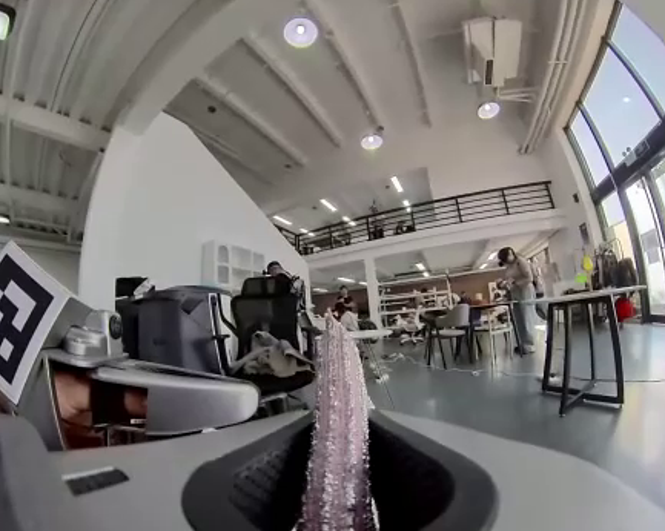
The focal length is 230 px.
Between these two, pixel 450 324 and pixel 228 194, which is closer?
pixel 450 324

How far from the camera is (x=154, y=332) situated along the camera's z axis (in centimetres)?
125.8

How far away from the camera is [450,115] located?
5310 mm

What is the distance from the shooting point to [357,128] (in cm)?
609.0

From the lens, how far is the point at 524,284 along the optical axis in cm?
239.4

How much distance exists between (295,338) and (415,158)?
245.54 inches

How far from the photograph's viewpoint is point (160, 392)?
0.102 metres

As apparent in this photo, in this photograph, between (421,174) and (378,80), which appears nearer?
(378,80)

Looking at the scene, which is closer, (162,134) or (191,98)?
(162,134)

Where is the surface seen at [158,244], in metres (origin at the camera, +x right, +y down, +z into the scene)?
(-1.903, -0.263, 2.247)

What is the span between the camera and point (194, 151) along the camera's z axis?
2907 mm

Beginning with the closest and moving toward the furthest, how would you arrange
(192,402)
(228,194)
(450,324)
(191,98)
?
(192,402), (450,324), (228,194), (191,98)

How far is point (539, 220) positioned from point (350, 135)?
5472 millimetres

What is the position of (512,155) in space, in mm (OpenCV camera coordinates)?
(4619, -3010, 4851)

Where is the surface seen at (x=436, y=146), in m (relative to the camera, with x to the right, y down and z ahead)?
(2.839, -3.373, 5.782)

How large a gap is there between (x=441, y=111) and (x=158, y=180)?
6.401 m

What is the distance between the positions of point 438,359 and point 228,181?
409.4cm

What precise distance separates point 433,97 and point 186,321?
21.890ft

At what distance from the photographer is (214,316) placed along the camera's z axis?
1.491 m

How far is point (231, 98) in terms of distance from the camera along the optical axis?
432.3 centimetres

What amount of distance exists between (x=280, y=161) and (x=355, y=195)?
2566mm

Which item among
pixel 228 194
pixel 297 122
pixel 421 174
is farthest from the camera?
pixel 421 174

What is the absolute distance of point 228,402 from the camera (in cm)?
12.3
